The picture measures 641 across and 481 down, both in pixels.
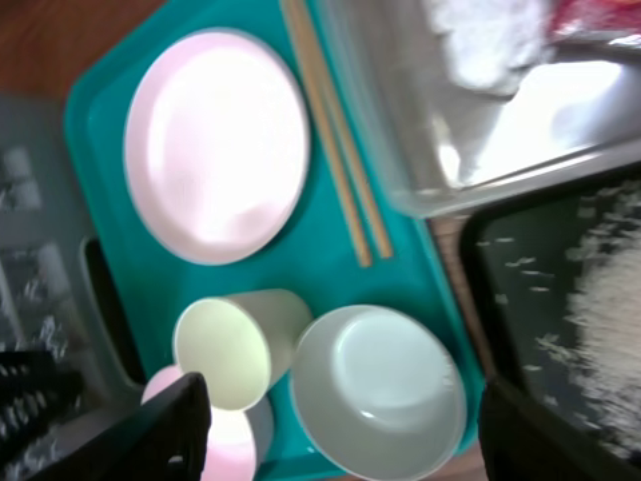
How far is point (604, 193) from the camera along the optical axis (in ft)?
0.820

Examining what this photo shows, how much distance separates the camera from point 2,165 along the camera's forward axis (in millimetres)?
400

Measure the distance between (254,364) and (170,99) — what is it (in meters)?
0.245

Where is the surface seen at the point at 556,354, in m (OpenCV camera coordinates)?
(0.152, 0.073, 0.270)

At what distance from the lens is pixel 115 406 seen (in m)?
0.395

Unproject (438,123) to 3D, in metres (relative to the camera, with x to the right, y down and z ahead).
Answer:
(0.080, -0.079, 0.289)

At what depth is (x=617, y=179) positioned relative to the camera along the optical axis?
0.807 ft

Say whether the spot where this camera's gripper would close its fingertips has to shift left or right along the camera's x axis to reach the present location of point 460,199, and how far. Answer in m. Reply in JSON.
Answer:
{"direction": "right", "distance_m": 0.060}

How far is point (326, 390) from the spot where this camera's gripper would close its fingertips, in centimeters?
24.3

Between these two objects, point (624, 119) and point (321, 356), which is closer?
point (624, 119)

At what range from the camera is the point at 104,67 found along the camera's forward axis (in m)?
0.417

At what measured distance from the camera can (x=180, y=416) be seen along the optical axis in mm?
82

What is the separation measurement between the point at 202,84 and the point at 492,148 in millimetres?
247

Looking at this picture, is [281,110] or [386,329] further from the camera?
[281,110]

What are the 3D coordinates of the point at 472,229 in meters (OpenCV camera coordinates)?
(0.101, -0.008, 0.284)

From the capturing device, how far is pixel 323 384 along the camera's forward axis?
12.80 inches

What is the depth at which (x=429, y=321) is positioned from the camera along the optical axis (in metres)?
0.305

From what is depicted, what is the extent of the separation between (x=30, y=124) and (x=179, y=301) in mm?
227

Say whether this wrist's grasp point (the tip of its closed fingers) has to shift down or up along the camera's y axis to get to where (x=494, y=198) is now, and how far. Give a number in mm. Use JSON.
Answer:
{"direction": "up", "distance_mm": 53}

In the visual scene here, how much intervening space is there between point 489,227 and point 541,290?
0.052m

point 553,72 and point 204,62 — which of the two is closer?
point 553,72

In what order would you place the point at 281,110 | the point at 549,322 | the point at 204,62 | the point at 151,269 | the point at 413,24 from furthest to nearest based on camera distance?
the point at 151,269 > the point at 204,62 > the point at 281,110 > the point at 413,24 > the point at 549,322

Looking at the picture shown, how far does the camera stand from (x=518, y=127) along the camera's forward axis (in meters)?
0.266

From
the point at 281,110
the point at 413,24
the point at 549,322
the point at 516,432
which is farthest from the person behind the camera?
the point at 281,110

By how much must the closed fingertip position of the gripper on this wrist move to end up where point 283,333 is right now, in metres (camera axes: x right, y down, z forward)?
(-0.029, 0.029, 0.203)

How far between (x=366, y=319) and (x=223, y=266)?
0.465 feet

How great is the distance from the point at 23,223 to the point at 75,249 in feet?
0.153
